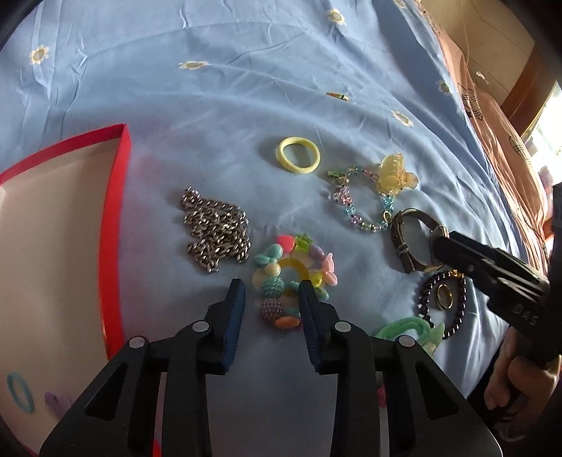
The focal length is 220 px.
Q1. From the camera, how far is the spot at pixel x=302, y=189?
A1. 16 centimetres.

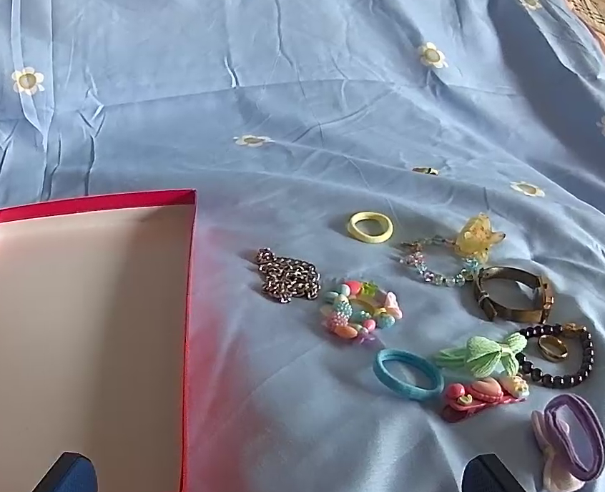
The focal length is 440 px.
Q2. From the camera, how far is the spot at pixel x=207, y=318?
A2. 28 centimetres.

